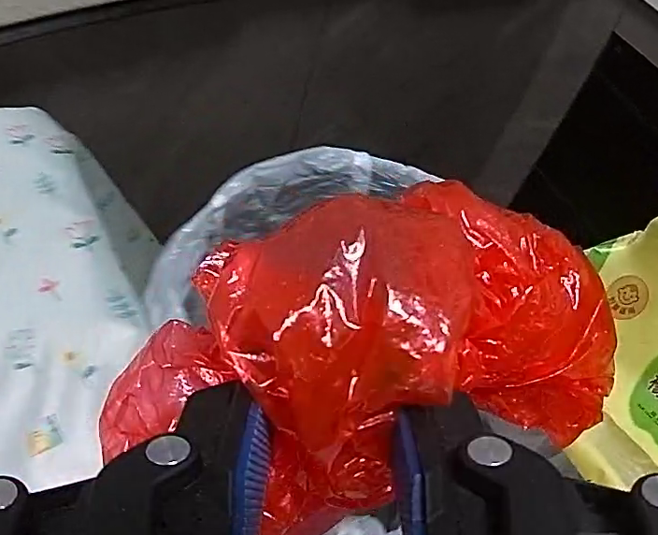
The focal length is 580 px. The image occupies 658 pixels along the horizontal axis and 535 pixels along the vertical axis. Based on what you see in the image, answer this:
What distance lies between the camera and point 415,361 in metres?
0.09

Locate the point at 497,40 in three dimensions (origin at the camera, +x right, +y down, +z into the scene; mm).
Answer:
(258, -338, 797)

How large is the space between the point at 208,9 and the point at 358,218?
1.435 ft

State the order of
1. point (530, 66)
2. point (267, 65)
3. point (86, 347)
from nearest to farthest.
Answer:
1. point (86, 347)
2. point (267, 65)
3. point (530, 66)

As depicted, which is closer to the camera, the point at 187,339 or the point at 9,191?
the point at 187,339

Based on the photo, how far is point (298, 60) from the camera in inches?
23.39

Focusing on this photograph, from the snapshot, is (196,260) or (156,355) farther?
(196,260)

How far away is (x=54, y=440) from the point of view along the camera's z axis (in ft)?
0.77

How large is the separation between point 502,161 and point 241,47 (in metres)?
0.72

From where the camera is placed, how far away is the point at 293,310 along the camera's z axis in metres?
0.10

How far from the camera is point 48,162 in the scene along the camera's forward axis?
32.3 centimetres

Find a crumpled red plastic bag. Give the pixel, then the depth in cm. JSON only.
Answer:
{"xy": [401, 324], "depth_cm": 9.3}

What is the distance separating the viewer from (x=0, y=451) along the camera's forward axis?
0.22 metres

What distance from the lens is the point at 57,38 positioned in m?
0.40

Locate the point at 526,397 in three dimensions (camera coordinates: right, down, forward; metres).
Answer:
(0.042, 0.029, 0.117)

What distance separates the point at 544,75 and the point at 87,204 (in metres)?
0.87

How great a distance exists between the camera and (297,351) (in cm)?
9.5

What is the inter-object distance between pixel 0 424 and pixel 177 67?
14.92 inches

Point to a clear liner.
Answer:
(250, 202)
